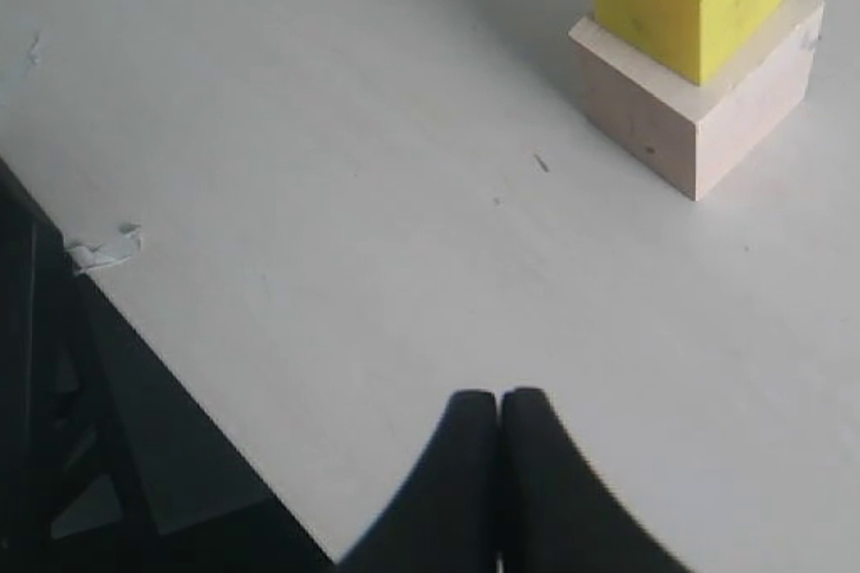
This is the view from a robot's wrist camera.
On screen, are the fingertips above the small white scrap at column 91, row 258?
No
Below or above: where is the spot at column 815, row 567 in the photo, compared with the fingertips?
Below
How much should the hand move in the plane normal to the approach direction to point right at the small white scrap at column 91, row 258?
Left 23.1 cm, then down 11.7 cm
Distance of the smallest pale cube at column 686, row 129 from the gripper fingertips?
26.8 cm
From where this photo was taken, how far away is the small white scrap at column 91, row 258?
48.8 cm
